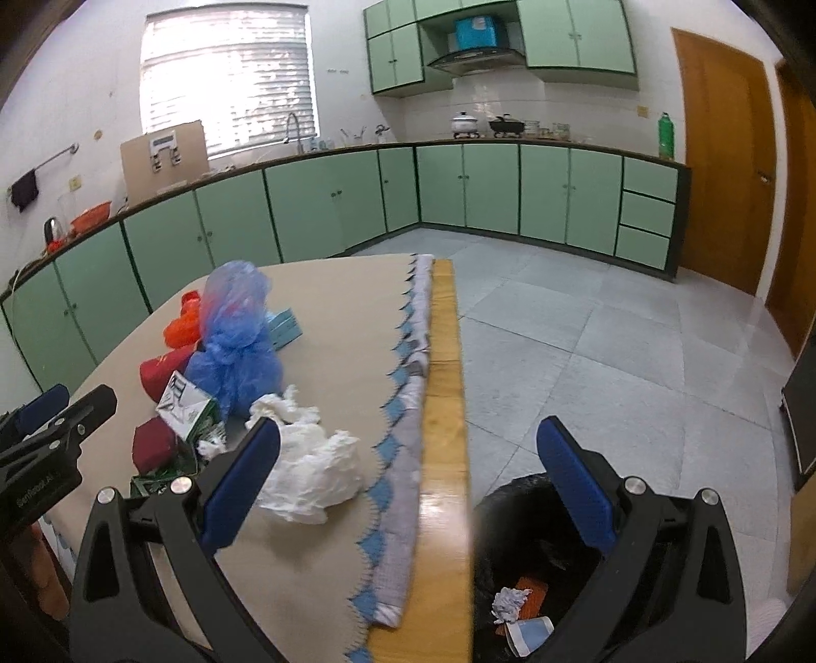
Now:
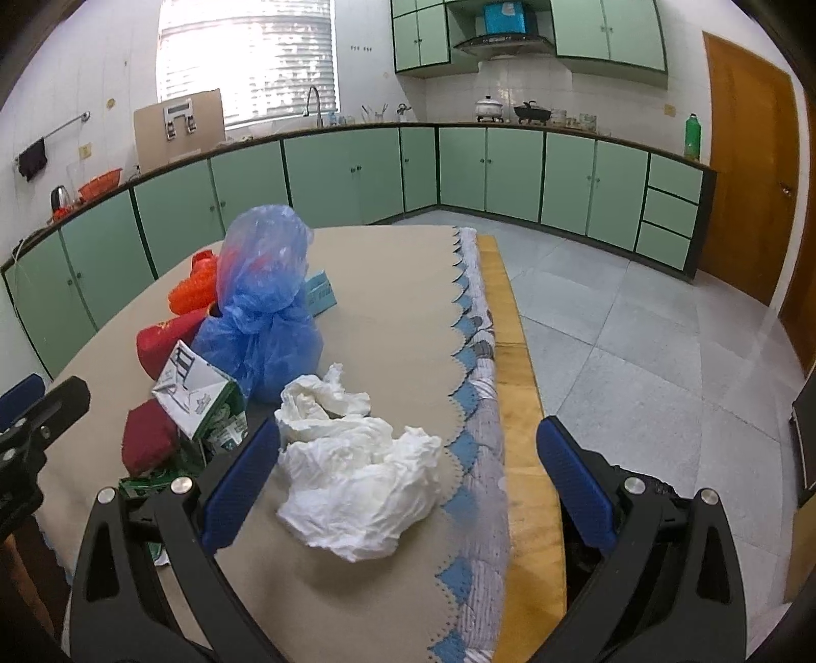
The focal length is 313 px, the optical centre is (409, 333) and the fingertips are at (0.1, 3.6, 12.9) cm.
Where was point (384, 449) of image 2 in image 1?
[315, 445]
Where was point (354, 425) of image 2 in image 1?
[298, 429]
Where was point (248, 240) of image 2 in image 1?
[221, 291]
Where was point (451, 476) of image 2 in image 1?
[374, 469]
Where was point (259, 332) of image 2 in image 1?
[233, 363]
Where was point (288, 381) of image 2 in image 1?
[255, 399]
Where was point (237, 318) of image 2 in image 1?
[217, 353]
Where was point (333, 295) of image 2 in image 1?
[299, 327]
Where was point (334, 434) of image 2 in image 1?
[283, 435]
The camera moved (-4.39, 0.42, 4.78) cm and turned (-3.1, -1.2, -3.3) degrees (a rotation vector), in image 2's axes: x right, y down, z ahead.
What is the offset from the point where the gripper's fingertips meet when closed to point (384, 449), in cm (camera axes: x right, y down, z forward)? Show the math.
Match in image 1: (315, 445)
Lens distortion: too large to triangulate
Depth by eye ≈ 12.1 cm
Right of the camera ≈ -1.0 cm
Down from the camera ≈ 4.7 cm
Offset = (right, down, depth) - fingertips = (-1.0, 4.7, 12.1) - (0.1, 3.6, 12.9) = (-1.1, 1.1, -0.8) cm
Is that point where the fingertips would close? yes
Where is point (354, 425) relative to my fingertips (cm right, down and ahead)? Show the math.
Match in image 1: (298, 429)
Lens distortion: too large to triangulate
Depth by eye ≈ 13.6 cm
Right of the camera ≈ -2.5 cm
Down from the camera ≈ 4.2 cm
Offset = (right, down, depth) - fingertips = (-2.5, 4.2, 13.6) - (0.1, 3.6, 12.9) = (-2.6, 0.6, 0.7) cm
Is that point where the fingertips would close? maybe
